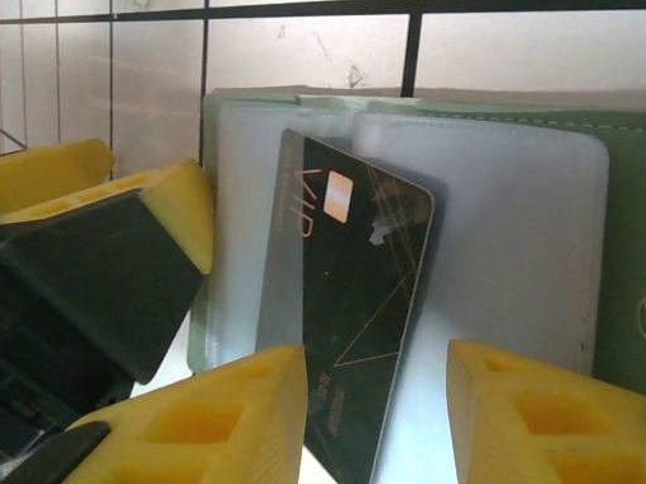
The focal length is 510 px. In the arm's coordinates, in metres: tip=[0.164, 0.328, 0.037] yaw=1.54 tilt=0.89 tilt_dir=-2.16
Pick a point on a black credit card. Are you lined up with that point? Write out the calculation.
Black credit card: pixel (352, 223)
Where the gripper would land if lowered straight down: (442, 342)
Gap right in the picture ~ -0.025 m
Gap up in the picture ~ 0.024 m
Picture right, in the arm's axes = (cos(yaw), sin(yaw)) = (cos(1.54), sin(1.54)) = (0.031, 1.000)
Picture up, in the arm's axes = (-sin(yaw), cos(yaw)) = (-1.000, 0.031)
Move = gap right * picture right + gap up * picture up = -0.025 * (0.031, 1.000) + 0.024 * (-1.000, 0.031) = (-0.025, -0.024) m
New position = tip + move = (0.164, 0.328) + (-0.025, -0.024) = (0.139, 0.304) m
Distance to move = sqrt((-0.025)**2 + (-0.024)**2) = 0.035 m
Lined up (within 0.02 m)? 0.035 >= 0.02, so no
